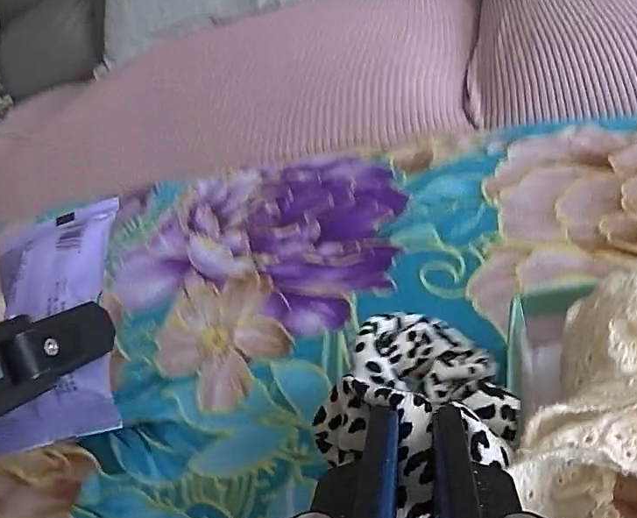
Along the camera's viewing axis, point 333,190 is 333 millimeters out.
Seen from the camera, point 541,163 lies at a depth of 283 millimeters.
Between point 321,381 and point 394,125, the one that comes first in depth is point 321,381.
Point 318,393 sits 229 millimeters from the camera.
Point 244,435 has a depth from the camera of 227 millimeters.
